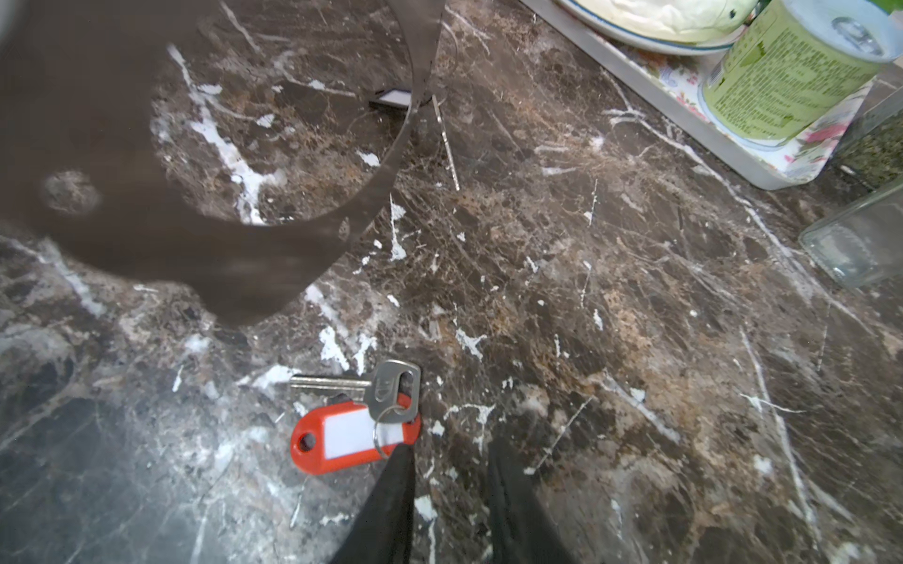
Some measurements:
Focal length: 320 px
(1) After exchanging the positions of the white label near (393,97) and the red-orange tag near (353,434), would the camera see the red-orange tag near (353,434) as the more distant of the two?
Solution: Yes
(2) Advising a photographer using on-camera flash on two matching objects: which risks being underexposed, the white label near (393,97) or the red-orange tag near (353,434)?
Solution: The white label
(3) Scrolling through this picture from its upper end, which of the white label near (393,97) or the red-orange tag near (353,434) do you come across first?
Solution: The white label
